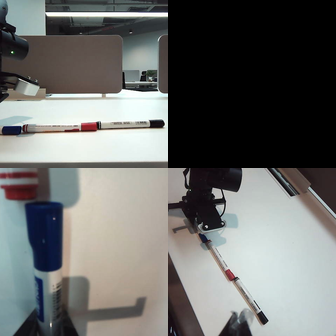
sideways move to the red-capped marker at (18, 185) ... left by 0.008 m
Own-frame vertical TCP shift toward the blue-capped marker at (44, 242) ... up
